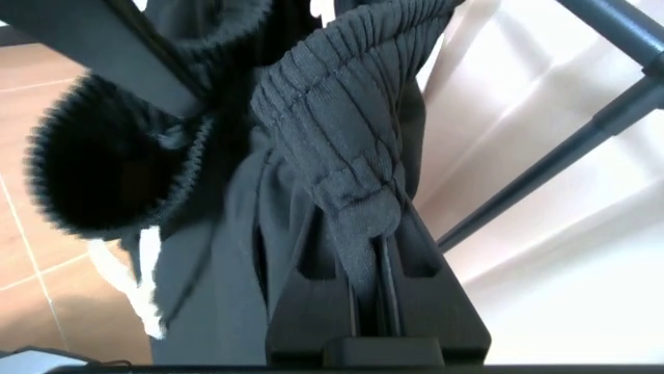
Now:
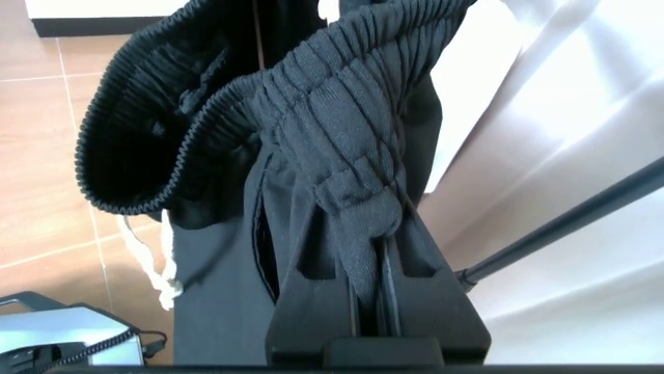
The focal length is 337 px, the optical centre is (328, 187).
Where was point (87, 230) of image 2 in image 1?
[24, 264]
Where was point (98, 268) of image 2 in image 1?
[42, 304]
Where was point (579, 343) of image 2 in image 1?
[524, 302]
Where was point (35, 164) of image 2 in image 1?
out of view
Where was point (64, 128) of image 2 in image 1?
out of view
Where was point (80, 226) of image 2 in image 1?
[15, 263]
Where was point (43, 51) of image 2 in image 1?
out of view
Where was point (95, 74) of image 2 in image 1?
[8, 91]
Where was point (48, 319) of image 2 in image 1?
out of view
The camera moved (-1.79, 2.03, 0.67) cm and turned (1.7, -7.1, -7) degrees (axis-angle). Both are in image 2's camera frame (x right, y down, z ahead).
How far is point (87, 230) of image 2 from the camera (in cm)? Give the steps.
Match in image 1: (24, 264)
Lens distortion: small
Corrected for the turn = (24, 264) rotated by (-1.7, 7.1, 7) degrees = (84, 235)
Parallax in y = 235 - 230 = 5 px, too small to triangulate
Estimated depth ≈ 112.2 cm
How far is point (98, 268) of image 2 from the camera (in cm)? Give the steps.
Match in image 1: (42, 304)
Lens distortion: small
Corrected for the turn = (42, 304) rotated by (-1.7, 7.1, 7) degrees = (94, 274)
Parallax in y = 274 - 268 = 6 px, too small to triangulate
Estimated depth ≈ 106.8 cm
